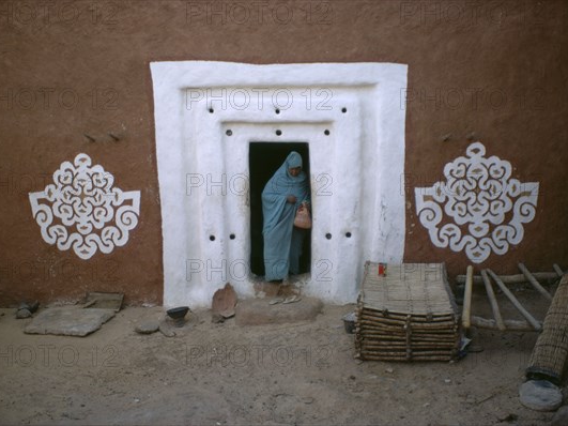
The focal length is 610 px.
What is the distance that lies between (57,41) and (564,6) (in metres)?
4.43

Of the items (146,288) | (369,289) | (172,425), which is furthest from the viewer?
(146,288)

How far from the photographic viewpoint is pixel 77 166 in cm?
564

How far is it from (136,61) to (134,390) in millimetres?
2839

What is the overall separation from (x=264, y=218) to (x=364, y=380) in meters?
2.01

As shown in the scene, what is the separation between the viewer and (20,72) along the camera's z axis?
5567mm

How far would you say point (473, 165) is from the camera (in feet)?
17.6

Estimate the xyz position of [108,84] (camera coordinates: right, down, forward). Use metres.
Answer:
(-1.58, -1.16, 5.50)

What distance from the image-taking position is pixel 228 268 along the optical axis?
18.6 feet

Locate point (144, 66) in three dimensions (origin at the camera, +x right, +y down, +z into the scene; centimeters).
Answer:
(-124, -130, 545)

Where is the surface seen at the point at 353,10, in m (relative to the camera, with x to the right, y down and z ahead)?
(0.60, -1.74, 5.24)

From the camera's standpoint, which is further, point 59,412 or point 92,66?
point 92,66

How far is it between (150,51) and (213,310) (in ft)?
7.85

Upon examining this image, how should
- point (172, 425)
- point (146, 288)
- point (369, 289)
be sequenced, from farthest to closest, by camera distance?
point (146, 288) → point (369, 289) → point (172, 425)

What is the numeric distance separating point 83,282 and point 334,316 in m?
2.38

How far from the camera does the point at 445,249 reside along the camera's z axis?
548 cm

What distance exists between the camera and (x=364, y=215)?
5.52m

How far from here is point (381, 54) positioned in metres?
5.29

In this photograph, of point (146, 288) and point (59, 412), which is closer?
point (59, 412)

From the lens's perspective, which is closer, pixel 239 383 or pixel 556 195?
pixel 239 383

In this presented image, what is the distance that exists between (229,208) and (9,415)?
97.1 inches

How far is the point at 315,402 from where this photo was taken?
13.3 feet

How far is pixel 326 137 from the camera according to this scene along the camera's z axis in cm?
546
